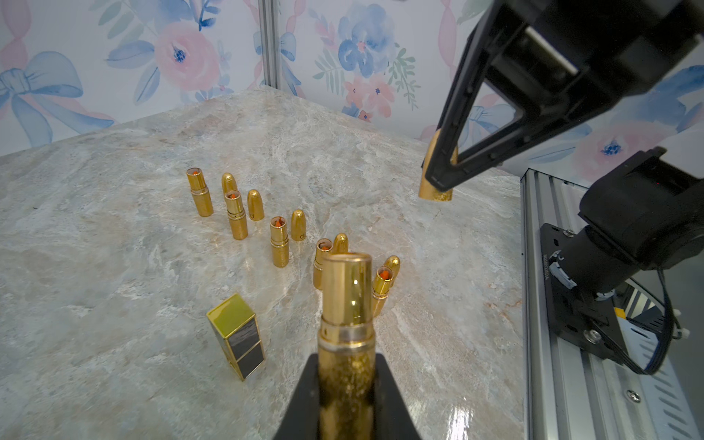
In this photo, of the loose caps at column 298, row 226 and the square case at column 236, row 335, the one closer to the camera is the square case.
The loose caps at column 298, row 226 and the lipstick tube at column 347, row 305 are 241 mm apart.
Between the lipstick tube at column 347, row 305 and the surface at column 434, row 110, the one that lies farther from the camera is the surface at column 434, row 110.
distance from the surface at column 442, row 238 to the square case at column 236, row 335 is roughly 291 mm
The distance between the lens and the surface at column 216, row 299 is 250 mm.
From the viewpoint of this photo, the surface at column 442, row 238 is 357 mm away.
